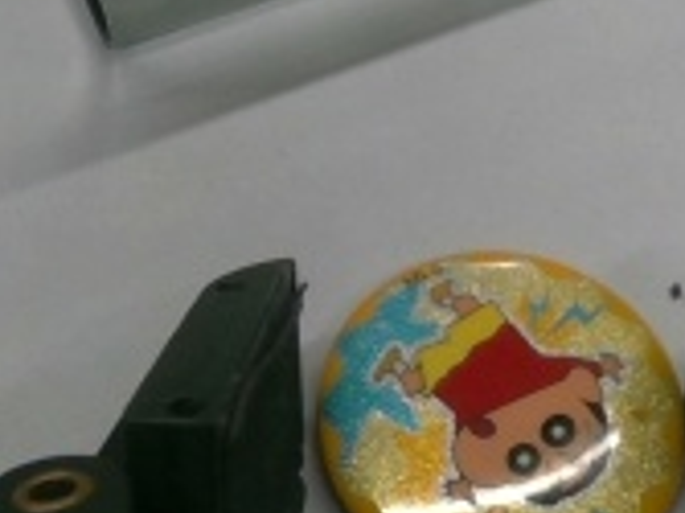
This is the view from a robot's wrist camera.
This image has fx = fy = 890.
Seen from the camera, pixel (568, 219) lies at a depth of 125 millimeters.
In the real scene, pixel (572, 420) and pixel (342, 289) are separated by 35 millimeters, point to point.
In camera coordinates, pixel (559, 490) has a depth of 100 millimeters.
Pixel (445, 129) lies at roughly 134 millimeters from the camera.
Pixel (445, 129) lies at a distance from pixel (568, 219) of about 23 millimeters.
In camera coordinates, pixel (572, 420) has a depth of 104 millimeters.
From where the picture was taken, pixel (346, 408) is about 106 millimeters away.
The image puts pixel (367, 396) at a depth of 105 millimeters.
